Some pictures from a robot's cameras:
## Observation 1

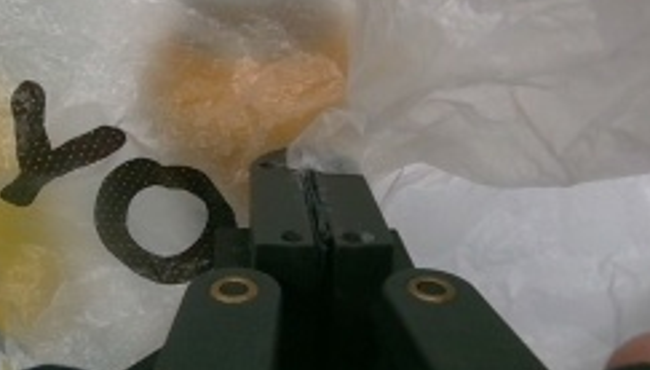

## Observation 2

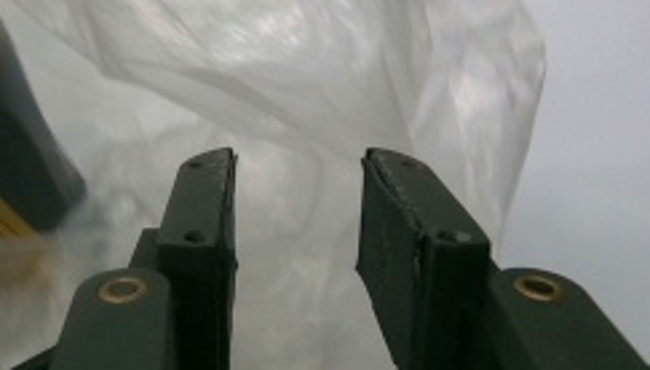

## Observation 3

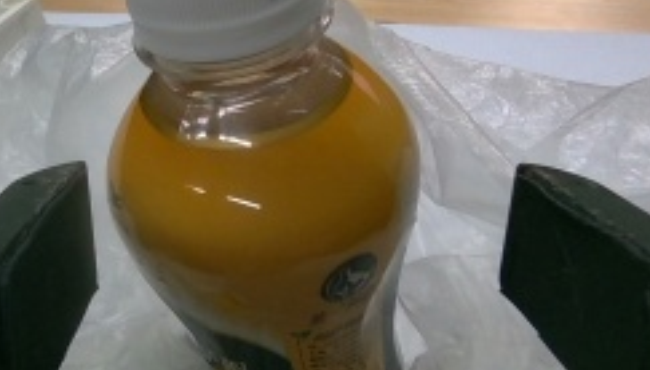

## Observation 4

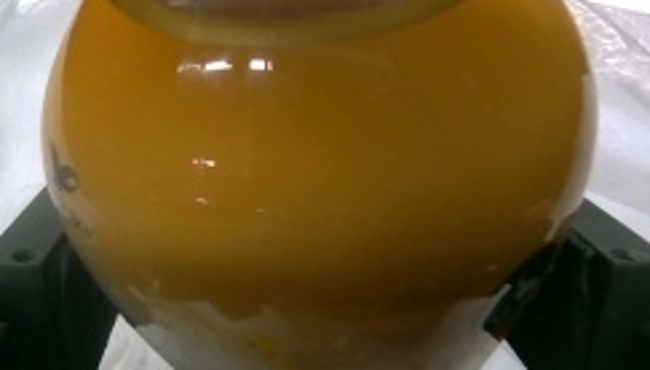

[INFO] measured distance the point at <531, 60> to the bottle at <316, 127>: 0.025 m
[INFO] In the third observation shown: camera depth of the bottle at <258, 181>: 0.089 m
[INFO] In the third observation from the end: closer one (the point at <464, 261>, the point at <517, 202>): The point at <464, 261>
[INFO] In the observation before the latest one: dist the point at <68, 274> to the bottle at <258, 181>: 0.031 m
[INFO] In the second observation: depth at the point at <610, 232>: 0.179 m
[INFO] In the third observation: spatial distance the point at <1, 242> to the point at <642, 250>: 0.078 m
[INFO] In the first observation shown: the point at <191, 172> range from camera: 0.131 m
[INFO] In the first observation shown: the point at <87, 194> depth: 0.130 m
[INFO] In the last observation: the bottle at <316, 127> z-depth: 0.056 m
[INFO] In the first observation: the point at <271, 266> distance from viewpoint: 0.085 m
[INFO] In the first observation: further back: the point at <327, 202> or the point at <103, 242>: The point at <103, 242>
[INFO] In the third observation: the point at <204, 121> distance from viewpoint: 0.090 m
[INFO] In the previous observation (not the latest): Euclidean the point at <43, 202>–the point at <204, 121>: 0.027 m
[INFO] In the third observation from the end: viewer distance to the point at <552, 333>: 0.065 m
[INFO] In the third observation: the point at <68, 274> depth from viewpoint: 0.082 m
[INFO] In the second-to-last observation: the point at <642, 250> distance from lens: 0.075 m
